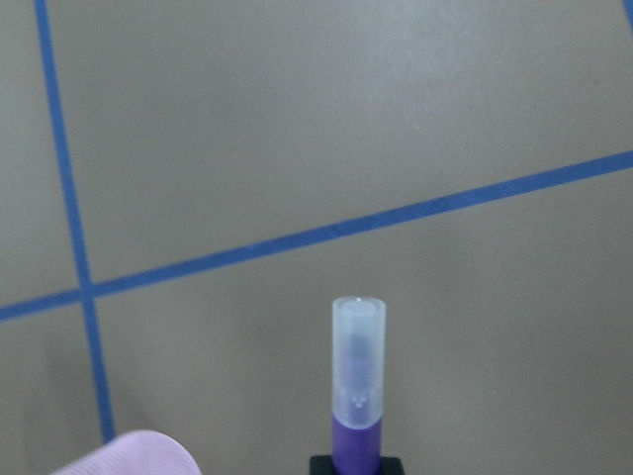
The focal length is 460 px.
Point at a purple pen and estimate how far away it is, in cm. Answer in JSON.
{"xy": [357, 316], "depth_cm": 15.2}
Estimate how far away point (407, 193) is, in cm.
29.6
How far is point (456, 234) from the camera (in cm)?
28.8
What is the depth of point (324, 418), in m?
0.288
